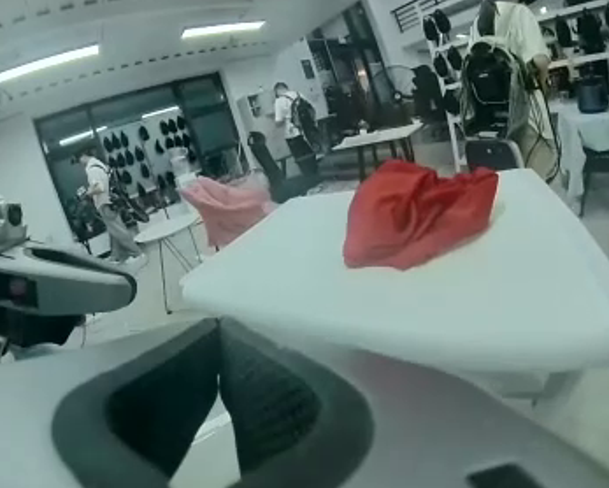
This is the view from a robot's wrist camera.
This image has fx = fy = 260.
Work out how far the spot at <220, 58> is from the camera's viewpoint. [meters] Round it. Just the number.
4.0
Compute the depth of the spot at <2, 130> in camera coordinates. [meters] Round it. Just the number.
2.0
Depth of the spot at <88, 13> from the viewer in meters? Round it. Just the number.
1.3
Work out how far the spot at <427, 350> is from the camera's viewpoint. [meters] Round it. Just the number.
0.3
